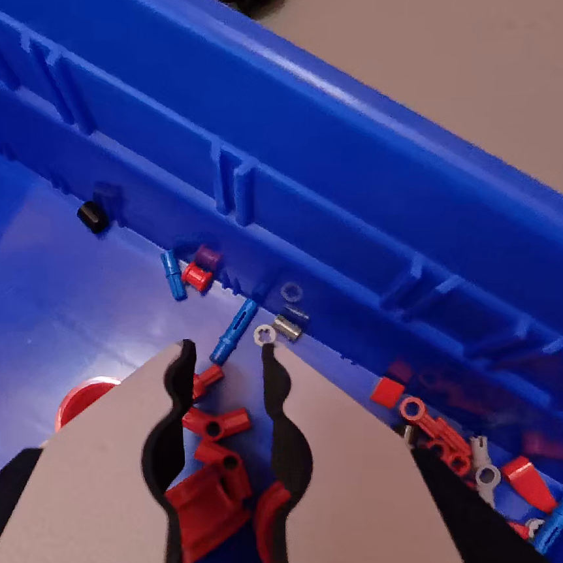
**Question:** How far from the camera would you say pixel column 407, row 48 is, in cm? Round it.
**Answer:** 20 cm.

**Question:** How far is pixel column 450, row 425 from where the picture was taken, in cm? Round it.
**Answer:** The camera is 17 cm from pixel column 450, row 425.

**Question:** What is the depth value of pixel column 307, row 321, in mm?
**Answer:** Pixel column 307, row 321 sits about 169 mm away.

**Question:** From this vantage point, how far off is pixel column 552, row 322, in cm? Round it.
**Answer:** About 10 cm.

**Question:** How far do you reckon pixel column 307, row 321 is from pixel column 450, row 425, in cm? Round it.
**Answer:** Roughly 6 cm.

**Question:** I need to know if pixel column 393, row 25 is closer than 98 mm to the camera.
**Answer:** No.

